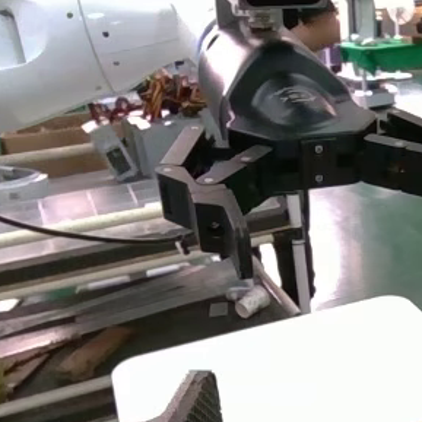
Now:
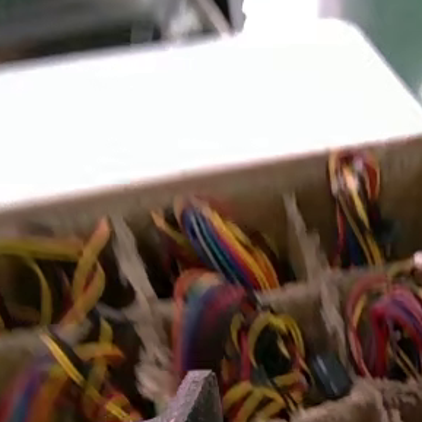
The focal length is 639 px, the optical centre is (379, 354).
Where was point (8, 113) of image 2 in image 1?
[144, 391]
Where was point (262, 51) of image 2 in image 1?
[341, 327]
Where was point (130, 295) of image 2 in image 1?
out of view
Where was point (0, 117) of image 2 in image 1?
[138, 395]
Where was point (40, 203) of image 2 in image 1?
out of view
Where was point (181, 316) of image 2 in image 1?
out of view
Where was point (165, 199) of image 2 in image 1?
out of view
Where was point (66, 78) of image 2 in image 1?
[187, 359]
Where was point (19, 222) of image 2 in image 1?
out of view
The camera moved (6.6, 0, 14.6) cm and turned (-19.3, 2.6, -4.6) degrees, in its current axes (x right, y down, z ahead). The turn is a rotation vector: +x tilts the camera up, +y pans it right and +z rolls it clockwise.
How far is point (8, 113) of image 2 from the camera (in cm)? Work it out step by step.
Match in image 1: (144, 391)
Lens distortion: too large to triangulate
Depth by eye ~ 80.7 cm
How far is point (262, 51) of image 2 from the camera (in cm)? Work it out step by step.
Match in image 1: (341, 327)
Lens distortion: small
Corrected for the turn = (341, 327) rotated by (19.3, -2.6, 4.6) degrees = (319, 95)
Disparity in x = 319 - 262 = 57 px
Pixels from centre = 319 - 379 = -60 px
Depth = (focal length * move right - pixels from centre * move ahead) / disparity = (639 * 6.6 - (-60) * 14.6) / 57 = (4217.4 - (-876)) / 57 = 5093.4 / 57 = 89.4 cm
